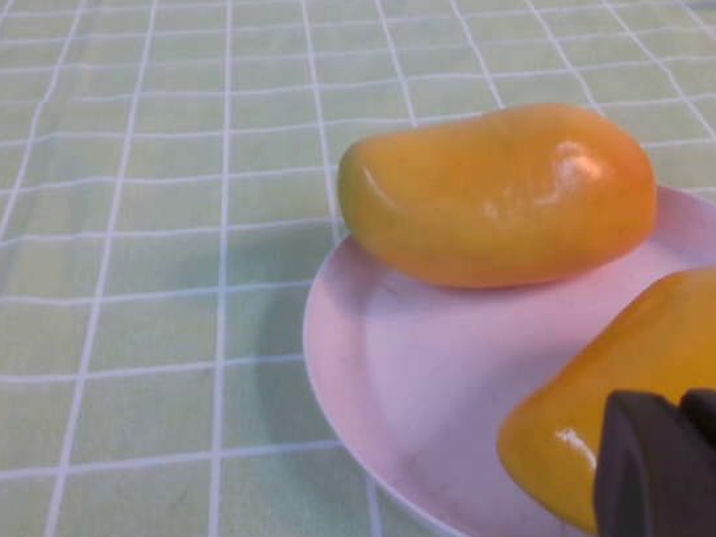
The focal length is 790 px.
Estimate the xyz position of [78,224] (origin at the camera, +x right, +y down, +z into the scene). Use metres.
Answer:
(-0.122, -0.019, 0.350)

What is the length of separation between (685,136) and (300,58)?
0.213 m

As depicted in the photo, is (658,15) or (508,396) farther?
(658,15)

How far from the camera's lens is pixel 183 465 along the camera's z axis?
25.3 cm

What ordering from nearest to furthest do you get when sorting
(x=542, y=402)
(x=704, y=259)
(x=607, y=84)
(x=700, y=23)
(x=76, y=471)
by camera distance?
(x=542, y=402) < (x=76, y=471) < (x=704, y=259) < (x=607, y=84) < (x=700, y=23)

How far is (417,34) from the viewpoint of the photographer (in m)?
0.481

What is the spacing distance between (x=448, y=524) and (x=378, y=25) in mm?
353

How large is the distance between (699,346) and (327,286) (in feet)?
0.431

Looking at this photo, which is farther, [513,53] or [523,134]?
[513,53]

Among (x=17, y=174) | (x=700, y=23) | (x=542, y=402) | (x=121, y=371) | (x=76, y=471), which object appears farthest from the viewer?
(x=700, y=23)

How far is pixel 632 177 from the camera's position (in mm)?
274

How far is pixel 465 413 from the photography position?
0.263 meters

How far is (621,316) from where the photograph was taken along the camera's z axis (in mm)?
236

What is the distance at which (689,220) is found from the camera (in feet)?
1.039

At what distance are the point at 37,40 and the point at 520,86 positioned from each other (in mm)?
292

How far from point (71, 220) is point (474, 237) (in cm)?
18.5

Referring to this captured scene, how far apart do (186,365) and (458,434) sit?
10.0 cm

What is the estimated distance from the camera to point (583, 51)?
1.504ft

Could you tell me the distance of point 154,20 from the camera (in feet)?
1.663

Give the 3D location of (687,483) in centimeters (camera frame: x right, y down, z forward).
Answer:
(3.5, 2.3, 8.4)

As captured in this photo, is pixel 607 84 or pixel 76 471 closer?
pixel 76 471

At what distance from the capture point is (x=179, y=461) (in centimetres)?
25.4

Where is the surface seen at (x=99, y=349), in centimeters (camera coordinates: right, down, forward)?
(-9.5, 3.0, 29.3)
